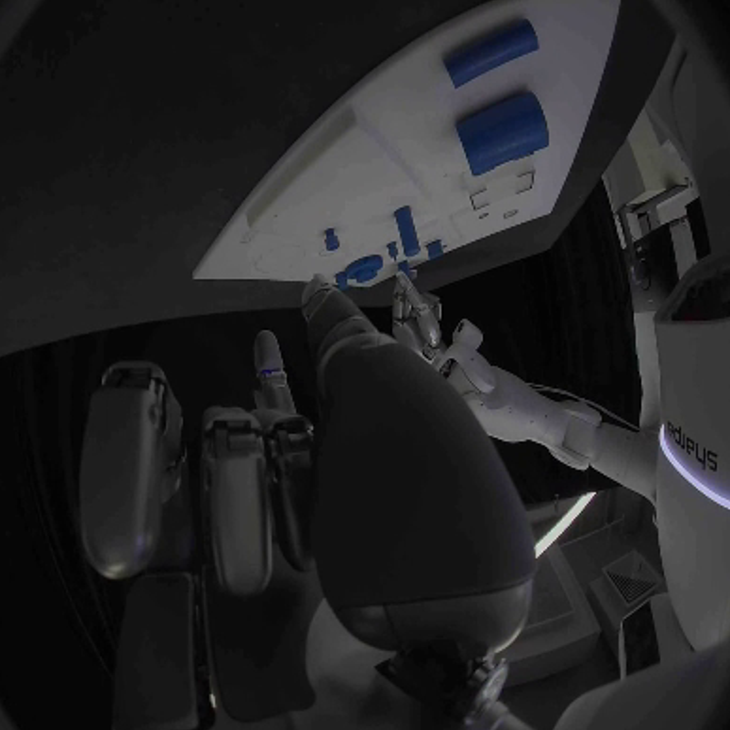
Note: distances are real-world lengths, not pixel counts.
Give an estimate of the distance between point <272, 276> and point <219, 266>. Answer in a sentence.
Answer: The distance from point <272, 276> to point <219, 266> is 8.8 centimeters.
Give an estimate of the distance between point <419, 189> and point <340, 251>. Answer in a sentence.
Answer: The distance from point <419, 189> to point <340, 251> is 14.1 centimeters.
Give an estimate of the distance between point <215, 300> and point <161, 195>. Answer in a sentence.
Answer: The distance from point <215, 300> to point <161, 195> is 22.2 centimeters.
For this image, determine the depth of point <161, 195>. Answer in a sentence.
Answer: Point <161, 195> is at a depth of 12.5 centimeters.
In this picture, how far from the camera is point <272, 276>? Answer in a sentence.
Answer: The photo places point <272, 276> at a depth of 32.1 centimeters.
